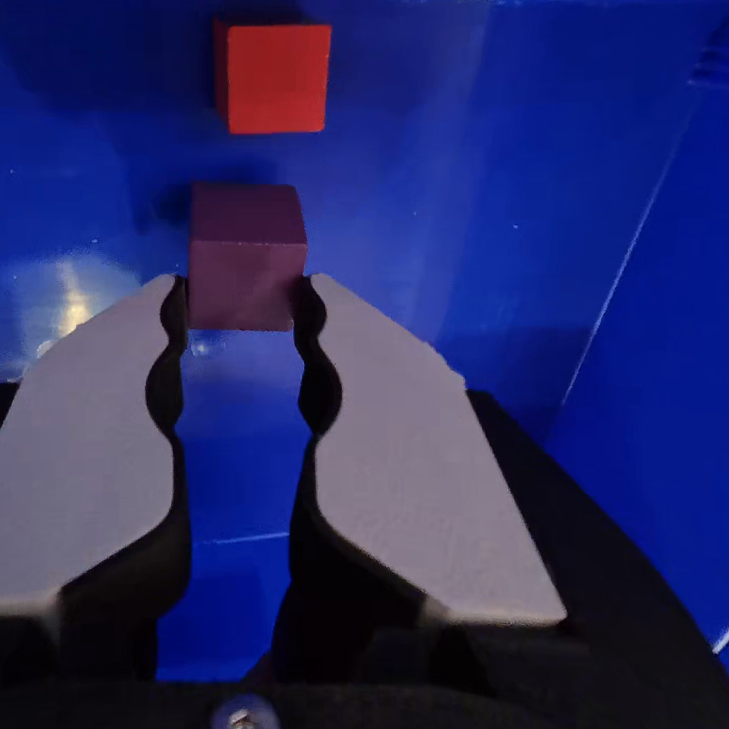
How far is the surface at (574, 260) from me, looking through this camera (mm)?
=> 195
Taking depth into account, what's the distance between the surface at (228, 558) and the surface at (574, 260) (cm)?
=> 15.6
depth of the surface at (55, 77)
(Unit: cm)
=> 11.1
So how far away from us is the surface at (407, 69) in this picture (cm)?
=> 14.0
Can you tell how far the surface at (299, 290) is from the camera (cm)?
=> 12.8
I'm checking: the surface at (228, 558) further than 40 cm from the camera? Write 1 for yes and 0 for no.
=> 0
